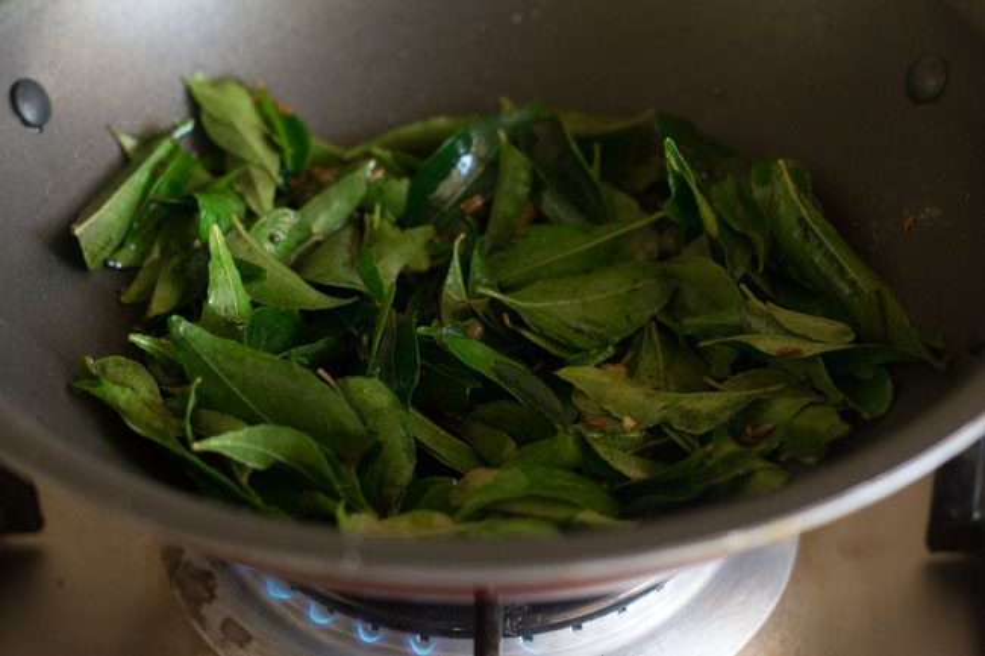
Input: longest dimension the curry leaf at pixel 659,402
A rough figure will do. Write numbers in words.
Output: forty-four millimetres
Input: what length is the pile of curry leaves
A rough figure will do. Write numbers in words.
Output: one hundred seventy-seven millimetres
